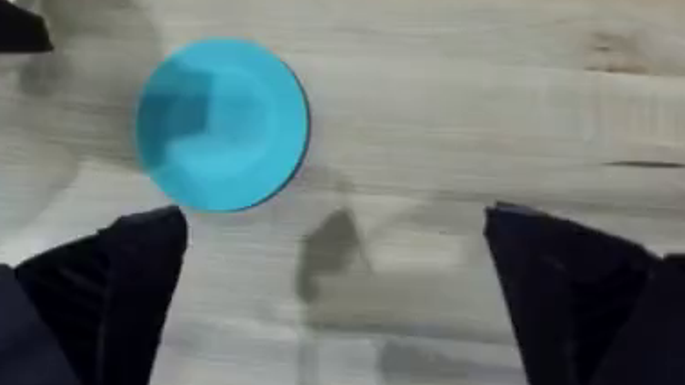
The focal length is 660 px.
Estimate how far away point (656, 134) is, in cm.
41.9
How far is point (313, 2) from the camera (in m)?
0.442
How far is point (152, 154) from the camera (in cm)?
43.5
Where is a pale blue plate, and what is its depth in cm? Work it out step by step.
Position in the image: (221, 118)
Edges: (136, 124), (308, 124)
Apparent size = 308 - 136 = 172 px
True size: about 11.4 cm
Distance = focal length * true size / apparent size = 660 * 11.4 / 172 = 43.7 cm
